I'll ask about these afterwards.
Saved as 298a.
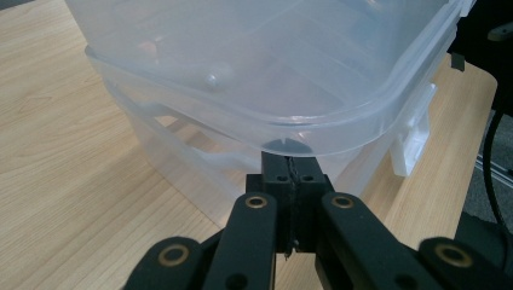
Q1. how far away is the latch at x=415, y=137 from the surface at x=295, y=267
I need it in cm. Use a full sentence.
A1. The latch at x=415, y=137 lies at a distance from the surface at x=295, y=267 of about 15.5 cm.

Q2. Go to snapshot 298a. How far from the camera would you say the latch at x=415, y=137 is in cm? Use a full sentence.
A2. Relative to the camera, the latch at x=415, y=137 sits at a depth of 23.4 cm.

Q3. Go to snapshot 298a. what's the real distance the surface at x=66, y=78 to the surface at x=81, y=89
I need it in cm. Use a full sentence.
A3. The surface at x=81, y=89 lies at a distance from the surface at x=66, y=78 of about 2.7 cm.

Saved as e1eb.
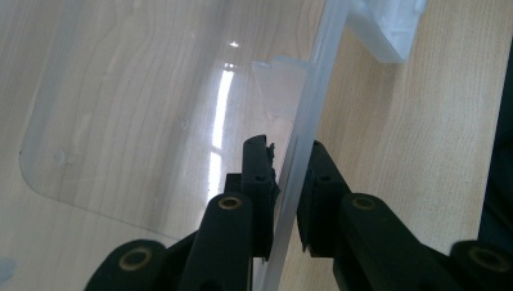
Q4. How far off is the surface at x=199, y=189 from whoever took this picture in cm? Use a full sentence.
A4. The distance between the lens and the surface at x=199, y=189 is 17.8 cm.

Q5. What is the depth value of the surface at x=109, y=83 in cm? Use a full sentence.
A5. The surface at x=109, y=83 appears at a camera distance of 18.7 cm.

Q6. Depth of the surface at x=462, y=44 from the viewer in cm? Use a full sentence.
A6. From the lens, the surface at x=462, y=44 is about 16.7 cm away.

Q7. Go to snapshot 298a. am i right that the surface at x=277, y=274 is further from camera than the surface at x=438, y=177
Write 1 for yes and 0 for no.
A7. 0

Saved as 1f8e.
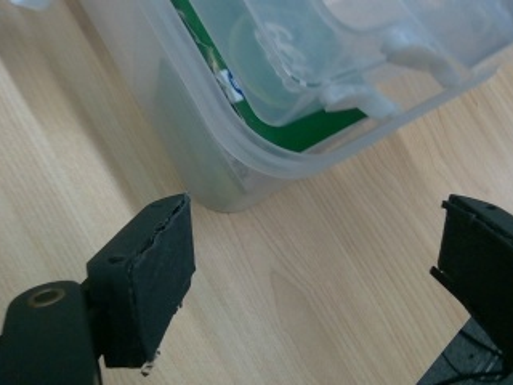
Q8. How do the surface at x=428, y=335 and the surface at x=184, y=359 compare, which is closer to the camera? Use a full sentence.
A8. In the comparison between the surface at x=428, y=335 and the surface at x=184, y=359, the closer to the camera is the surface at x=184, y=359.

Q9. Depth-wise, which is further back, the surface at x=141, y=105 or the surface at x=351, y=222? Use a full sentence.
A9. Measured from the camera, the farther of the surface at x=141, y=105 and the surface at x=351, y=222 is the surface at x=351, y=222.

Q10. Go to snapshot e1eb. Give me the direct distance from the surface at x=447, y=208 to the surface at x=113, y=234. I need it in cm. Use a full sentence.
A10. The direct distance between the surface at x=447, y=208 and the surface at x=113, y=234 works out to 20.6 cm.

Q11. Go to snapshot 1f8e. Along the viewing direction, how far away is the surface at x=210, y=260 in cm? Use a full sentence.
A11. The camera sees the surface at x=210, y=260 at a depth of 20.3 cm.

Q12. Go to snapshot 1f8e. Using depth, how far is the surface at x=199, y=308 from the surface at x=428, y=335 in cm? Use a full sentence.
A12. Going straight from the surface at x=199, y=308 to the surface at x=428, y=335 covers 16.5 cm.

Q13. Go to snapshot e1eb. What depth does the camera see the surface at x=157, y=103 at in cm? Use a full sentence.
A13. The distance from the camera to the surface at x=157, y=103 is 18.4 cm.

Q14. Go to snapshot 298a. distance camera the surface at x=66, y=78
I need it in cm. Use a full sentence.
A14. Seen from the camera, the surface at x=66, y=78 lies at a depth of 30.0 cm.

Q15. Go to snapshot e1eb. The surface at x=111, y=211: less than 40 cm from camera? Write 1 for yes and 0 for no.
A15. 1

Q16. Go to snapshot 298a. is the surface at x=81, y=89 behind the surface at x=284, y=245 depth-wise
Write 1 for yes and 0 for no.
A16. 1

